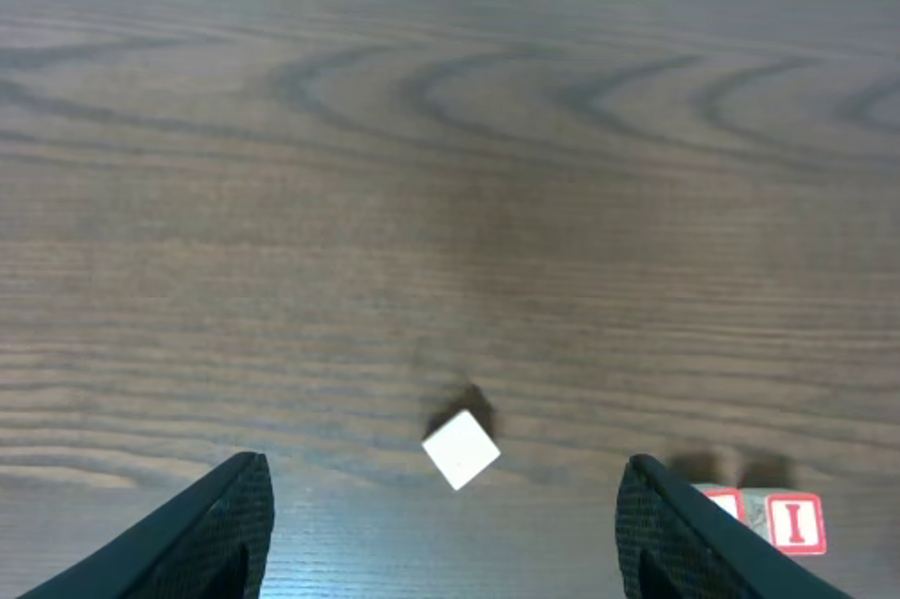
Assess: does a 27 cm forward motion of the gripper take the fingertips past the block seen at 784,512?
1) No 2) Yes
2) Yes
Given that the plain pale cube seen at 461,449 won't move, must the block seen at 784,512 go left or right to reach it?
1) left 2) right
1) left
